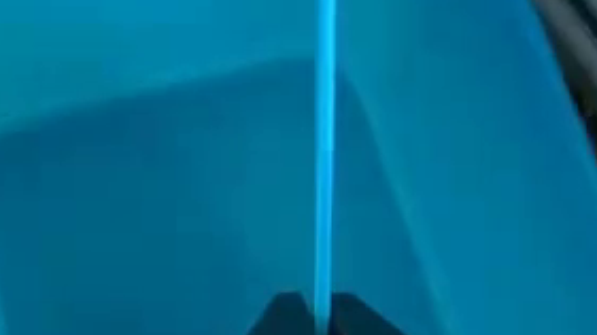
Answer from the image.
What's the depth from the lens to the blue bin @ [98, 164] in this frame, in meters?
0.177
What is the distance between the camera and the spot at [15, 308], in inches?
6.4
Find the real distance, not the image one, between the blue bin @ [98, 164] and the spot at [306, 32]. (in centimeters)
6.6
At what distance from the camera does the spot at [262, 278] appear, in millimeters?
176
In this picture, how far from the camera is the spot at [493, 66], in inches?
5.8
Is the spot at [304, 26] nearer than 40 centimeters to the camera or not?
yes
